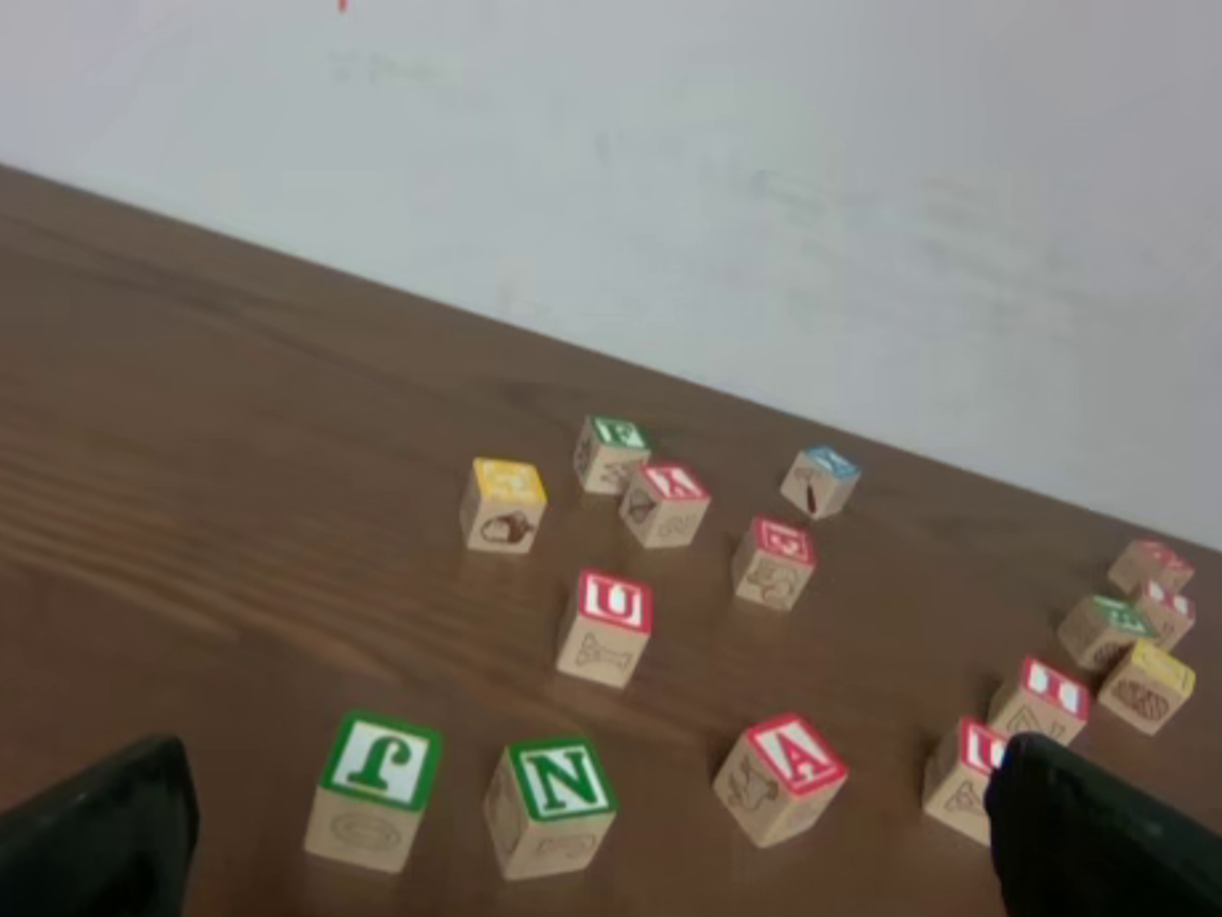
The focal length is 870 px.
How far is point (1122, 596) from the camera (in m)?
0.556
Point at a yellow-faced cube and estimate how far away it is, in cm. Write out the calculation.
Pixel: (506, 501)
Opposite edges: (497, 552), (509, 462)
Span in the image = sqrt((509 - 497)**2 + (552 - 462)**2) = 91 px
Actual span ~ 4.1 cm
Depth = focal length * actual span / span in the image = 870 * 4.1 / 91 = 39.2 cm
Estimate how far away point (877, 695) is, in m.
0.396
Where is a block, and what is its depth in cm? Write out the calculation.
Pixel: (381, 769)
Opposite edges: (354, 862), (392, 721)
Span in the image = sqrt((392 - 354)**2 + (862 - 721)**2) = 146 px
Actual span ~ 4.1 cm
Depth = focal length * actual span / span in the image = 870 * 4.1 / 146 = 24.4 cm
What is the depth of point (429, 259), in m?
0.600
